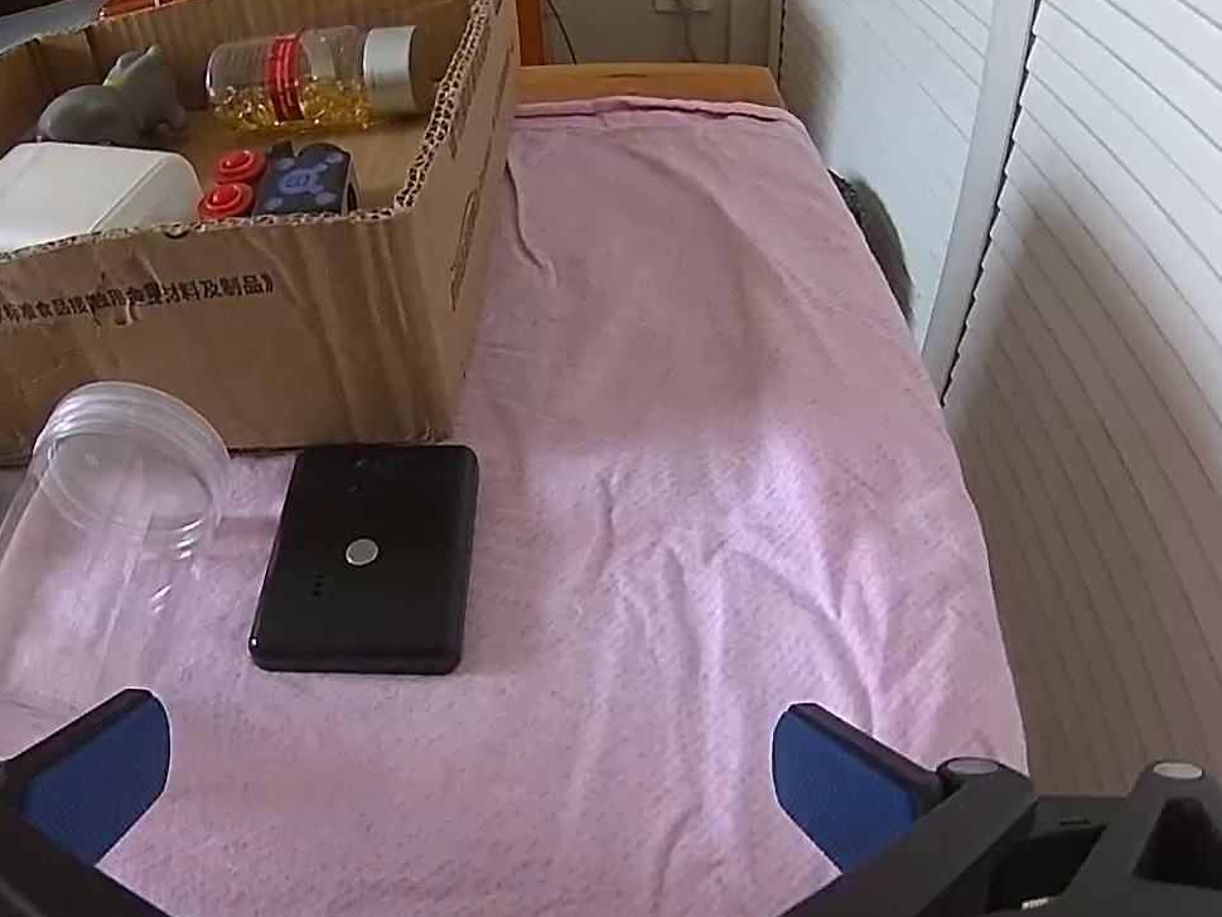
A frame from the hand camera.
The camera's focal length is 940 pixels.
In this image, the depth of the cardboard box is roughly 0.230 metres.
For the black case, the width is 0.051 metres.
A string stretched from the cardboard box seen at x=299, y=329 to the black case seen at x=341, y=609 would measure 0.070 metres.
